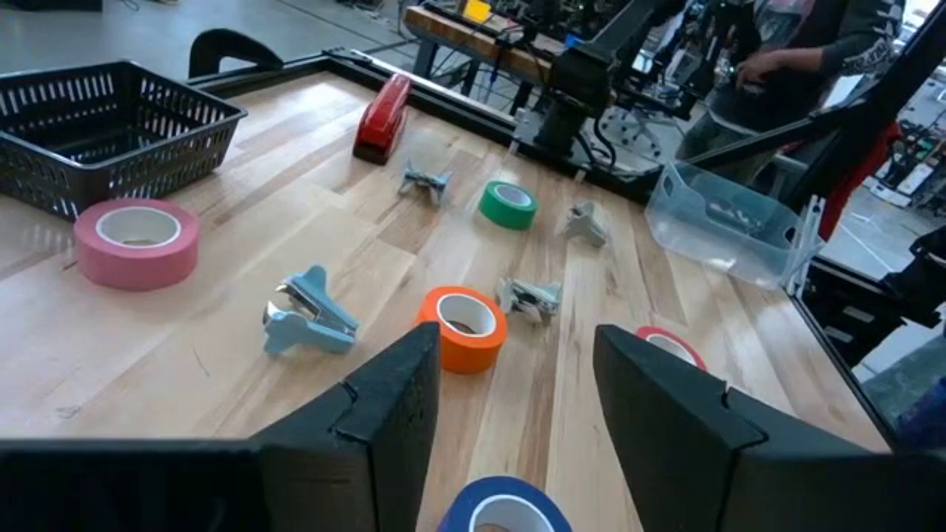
- If pixels are streamed from the bottom row upward, does the light-blue staple remover seen at (317, 324) arrive before the green tape roll seen at (507, 201)?
- Yes
- To drag a cursor across this photo from the light-blue staple remover seen at (317, 324) to the green tape roll seen at (507, 201), which way would you move the mouse, right or left?
- Right
- To put a marker next to the light-blue staple remover seen at (317, 324) on the side nearest the green tape roll seen at (507, 201), should it go on the left or right of the light-blue staple remover seen at (317, 324) in the photo?
- Right
